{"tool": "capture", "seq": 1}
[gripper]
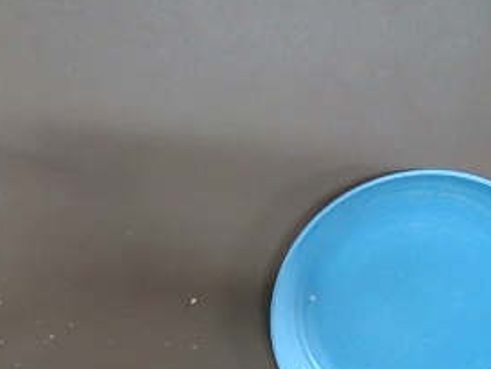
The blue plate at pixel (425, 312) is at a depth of 47.4 centimetres.
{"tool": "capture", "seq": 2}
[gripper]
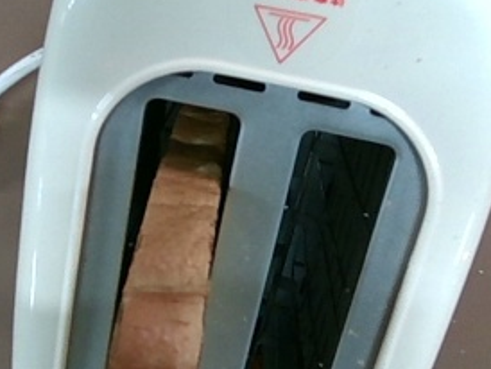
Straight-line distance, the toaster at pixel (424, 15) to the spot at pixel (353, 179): 4.9 centimetres.
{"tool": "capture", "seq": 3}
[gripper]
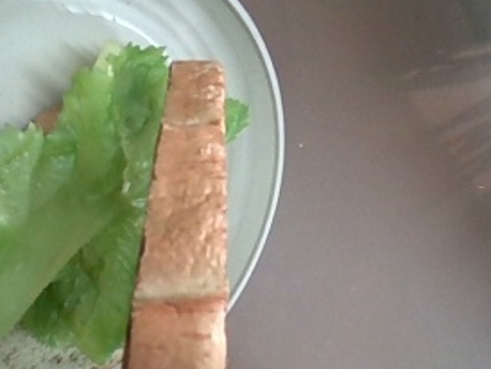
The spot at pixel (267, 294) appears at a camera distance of 39.4 centimetres.
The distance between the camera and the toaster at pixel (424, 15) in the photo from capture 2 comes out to 16.5 centimetres.
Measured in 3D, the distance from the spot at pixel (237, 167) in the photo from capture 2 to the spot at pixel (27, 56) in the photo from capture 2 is 17.0 centimetres.
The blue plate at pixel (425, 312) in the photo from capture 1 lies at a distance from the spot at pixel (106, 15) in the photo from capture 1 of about 28.9 centimetres.
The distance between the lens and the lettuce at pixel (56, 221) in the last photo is 20.4 centimetres.
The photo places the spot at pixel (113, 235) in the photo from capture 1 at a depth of 46.7 centimetres.
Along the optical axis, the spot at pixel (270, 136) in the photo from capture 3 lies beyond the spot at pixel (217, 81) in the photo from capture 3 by 13.4 centimetres.
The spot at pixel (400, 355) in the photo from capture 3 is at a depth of 52.9 centimetres.
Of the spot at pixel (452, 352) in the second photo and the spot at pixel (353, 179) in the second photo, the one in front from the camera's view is the spot at pixel (353, 179) in the second photo.
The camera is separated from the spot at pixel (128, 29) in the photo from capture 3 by 26.4 centimetres.
